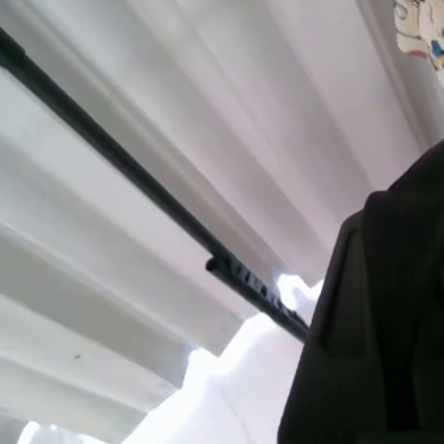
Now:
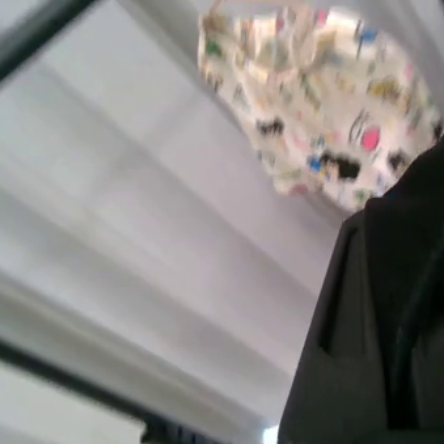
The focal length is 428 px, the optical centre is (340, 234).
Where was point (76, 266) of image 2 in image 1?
[162, 83]
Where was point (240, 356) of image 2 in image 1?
[284, 212]
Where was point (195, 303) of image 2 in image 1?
[259, 151]
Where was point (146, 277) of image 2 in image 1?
[221, 112]
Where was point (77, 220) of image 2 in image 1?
[173, 36]
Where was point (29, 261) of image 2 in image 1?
[121, 64]
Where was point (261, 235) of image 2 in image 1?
[339, 104]
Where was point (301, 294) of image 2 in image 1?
[357, 173]
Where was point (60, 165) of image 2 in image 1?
out of view
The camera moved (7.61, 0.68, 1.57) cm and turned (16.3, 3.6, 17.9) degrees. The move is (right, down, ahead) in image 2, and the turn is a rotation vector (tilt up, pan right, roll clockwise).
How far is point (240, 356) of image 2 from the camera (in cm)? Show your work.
In image 1: (284, 212)
Lens distortion: small
Corrected for the turn = (284, 212) rotated by (-16.3, -3.6, -17.9) degrees = (270, 358)
Parallax in x = 270 − 240 = 30 px
Pixels from centre = 270 − 340 = -70 px
Depth = (focal length × move right − pixels from centre × move ahead) / parallax = (428 × 7.61 − (-70) × 1.57) / 30 = (3257.08 − (-109.9)) / 30 = 3366.98 / 30 = 112.2 cm
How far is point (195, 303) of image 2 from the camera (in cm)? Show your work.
In image 1: (259, 151)
Lens distortion: small
Corrected for the turn = (259, 151) rotated by (-16.3, -3.6, -17.9) degrees = (229, 305)
Parallax in x = 229 − 195 = 34 px
Pixels from centre = 229 − 340 = -111 px
Depth = (focal length × move right − pixels from centre × move ahead) / parallax = (428 × 7.61 − (-111) × 1.57) / 34 = (3257.08 − (-174.27)) / 34 = 3431.35 / 34 = 100.9 cm
